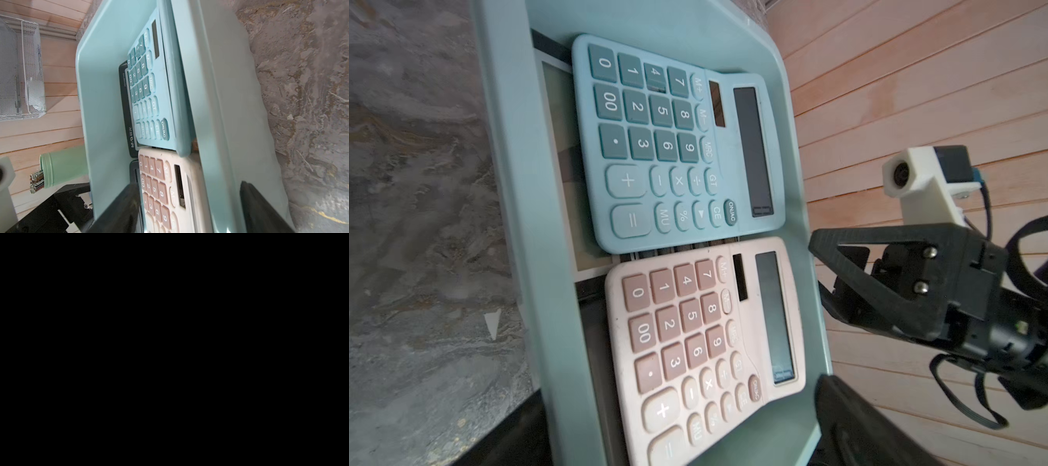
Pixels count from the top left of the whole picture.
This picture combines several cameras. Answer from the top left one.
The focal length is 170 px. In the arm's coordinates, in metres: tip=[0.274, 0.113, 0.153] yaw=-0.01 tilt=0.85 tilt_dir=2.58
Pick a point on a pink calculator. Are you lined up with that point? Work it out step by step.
Pink calculator: pixel (166, 195)
Going straight down, the gripper lands at: (273, 140)
Offset right in the picture ≈ -0.042 m
Offset up in the picture ≈ -0.026 m
Picture right, in the arm's axes = (cos(yaw), sin(yaw)) = (cos(-0.01), sin(-0.01)) = (1.000, -0.010)
Picture up, in the arm's axes = (-sin(yaw), cos(yaw)) = (0.010, 1.000)
Move = offset right * picture right + offset up * picture up = -0.042 * (1.000, -0.010) + (-0.026) * (0.010, 1.000) = (-0.042, -0.026) m
Goal = tip + move = (0.274, 0.113) + (-0.042, -0.026) = (0.232, 0.087) m
Distance to move = sqrt((-0.042)^2 + (-0.026)^2) = 0.049 m
Lined up (within 0.02 m)? 0.049 >= 0.02, so no
